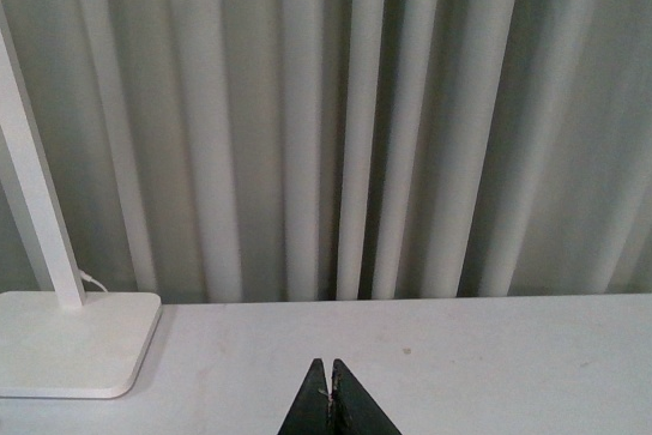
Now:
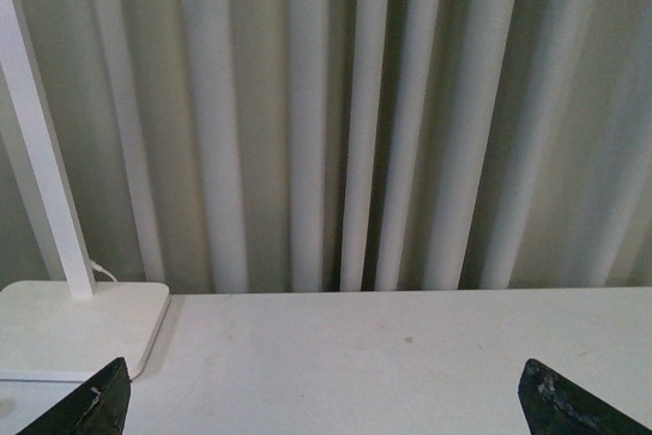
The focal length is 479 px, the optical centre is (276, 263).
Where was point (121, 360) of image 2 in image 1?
on the gripper
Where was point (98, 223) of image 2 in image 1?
[88, 230]
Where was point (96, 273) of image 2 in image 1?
[85, 283]
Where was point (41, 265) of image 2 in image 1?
[29, 274]
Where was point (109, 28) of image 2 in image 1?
[95, 30]
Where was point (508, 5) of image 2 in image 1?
[509, 6]
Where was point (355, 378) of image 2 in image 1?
hidden
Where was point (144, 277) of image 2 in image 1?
[135, 285]
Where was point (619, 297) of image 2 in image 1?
[621, 304]
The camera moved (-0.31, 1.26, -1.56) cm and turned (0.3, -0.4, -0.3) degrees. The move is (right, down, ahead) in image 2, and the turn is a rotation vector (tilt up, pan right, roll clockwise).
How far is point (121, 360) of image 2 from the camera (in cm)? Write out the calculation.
Match in image 1: it moves with the camera, so can't triangulate
Estimated depth ≈ 10.3 cm
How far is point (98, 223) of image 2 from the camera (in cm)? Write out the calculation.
Match in image 1: (88, 230)
Lens distortion: small
With the camera's turn undone = (88, 230) rotated by (-0.3, 0.4, 0.3) degrees = (92, 232)
Parallax in y = 232 − 223 = 9 px, too small to triangulate
Estimated depth ≈ 62.8 cm
